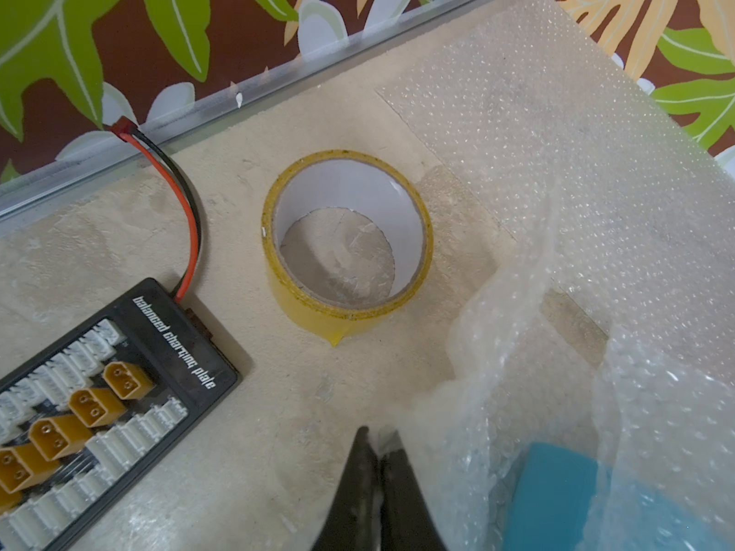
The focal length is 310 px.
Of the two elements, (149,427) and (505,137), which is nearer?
(149,427)

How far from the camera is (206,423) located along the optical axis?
159 millimetres

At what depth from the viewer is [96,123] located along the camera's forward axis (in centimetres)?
21.5

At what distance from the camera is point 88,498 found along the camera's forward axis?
0.421 feet

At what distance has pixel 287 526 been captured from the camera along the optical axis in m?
0.154

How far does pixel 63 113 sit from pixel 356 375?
0.780ft

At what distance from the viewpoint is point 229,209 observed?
0.635 ft

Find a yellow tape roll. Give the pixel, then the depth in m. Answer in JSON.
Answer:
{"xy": [333, 320], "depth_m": 0.147}

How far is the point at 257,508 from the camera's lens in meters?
0.153

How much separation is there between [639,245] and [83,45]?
1.423 feet

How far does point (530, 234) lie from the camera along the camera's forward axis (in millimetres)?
248

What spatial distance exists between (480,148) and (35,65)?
0.293 m

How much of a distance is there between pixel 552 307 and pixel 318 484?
19.6 cm

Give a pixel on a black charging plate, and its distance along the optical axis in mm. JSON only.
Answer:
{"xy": [166, 344], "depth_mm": 150}

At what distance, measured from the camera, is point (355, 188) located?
18.8 cm

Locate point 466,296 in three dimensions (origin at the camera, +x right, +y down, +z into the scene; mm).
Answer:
(70, 14, 216)

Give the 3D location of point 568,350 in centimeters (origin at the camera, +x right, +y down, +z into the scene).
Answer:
(14.7, 5.1, 22.3)

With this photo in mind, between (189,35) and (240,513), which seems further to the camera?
(189,35)

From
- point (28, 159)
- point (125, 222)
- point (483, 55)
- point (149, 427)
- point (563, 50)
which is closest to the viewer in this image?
point (149, 427)
